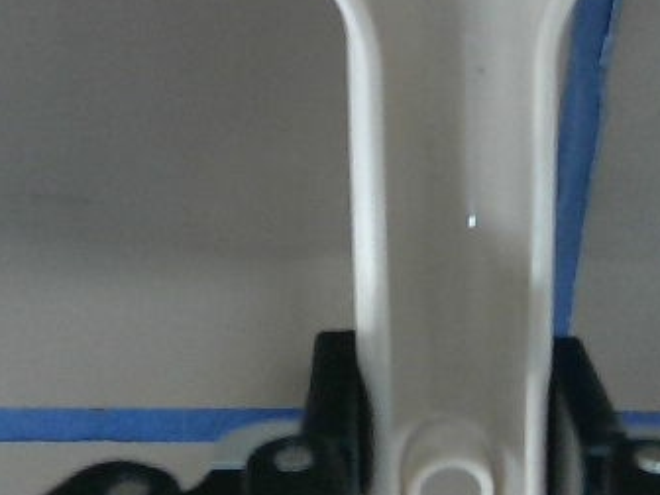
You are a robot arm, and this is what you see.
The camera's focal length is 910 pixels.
the point at (20, 323) z-depth - 21.4 centimeters
lens-to-point at (142, 360) distance - 21.8 centimeters
greater camera distance (the point at (242, 136), the point at (327, 391)) - the point at (242, 136)
nearer the camera, the point at (659, 0) or the point at (501, 413) - the point at (501, 413)
the point at (242, 136) distance from the point at (501, 413) - 8.8 centimeters
estimated 3D distance, the point at (659, 0) to the point at (142, 360) - 14.3 centimeters
est. distance the point at (327, 391) to the point at (521, 488) - 3.6 centimeters
